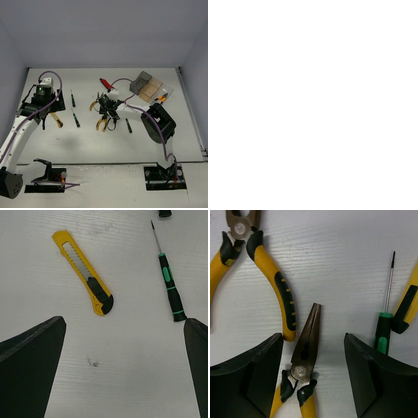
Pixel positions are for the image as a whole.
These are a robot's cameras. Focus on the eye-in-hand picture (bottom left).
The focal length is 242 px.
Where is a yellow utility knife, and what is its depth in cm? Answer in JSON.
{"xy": [83, 273], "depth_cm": 32.7}
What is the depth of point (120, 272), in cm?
33.6
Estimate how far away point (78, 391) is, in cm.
34.3
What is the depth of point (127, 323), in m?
0.34
